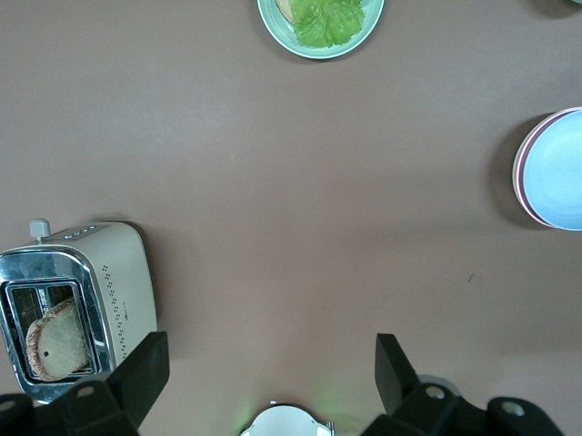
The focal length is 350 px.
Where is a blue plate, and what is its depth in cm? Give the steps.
Pixel: (564, 168)
Endpoints: (552, 123), (552, 224)
Span in pixels = 224 - 123 = 101 px
Physical span ≈ 16.8 cm
Distance = focal length * physical span / span in pixels = 350 * 16.8 / 101 = 58.2 cm
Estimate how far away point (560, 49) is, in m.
0.58
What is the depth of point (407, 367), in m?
0.12
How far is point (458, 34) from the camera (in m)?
0.57
